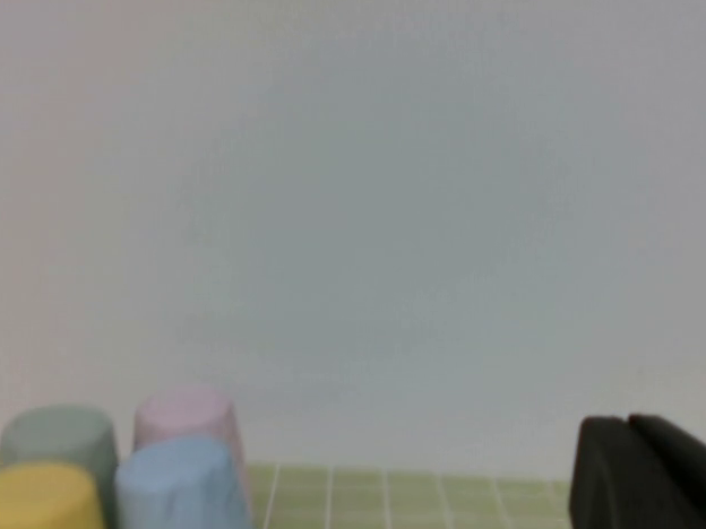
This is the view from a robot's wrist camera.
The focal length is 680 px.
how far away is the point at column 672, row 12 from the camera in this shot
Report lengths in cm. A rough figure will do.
~50 cm
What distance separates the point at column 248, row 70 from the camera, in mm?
~527 mm
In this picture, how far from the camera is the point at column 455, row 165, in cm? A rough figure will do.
~54 cm
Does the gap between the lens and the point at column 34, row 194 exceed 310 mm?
yes
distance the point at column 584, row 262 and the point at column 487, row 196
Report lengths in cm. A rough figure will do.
~10 cm
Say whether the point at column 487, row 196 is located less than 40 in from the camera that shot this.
yes
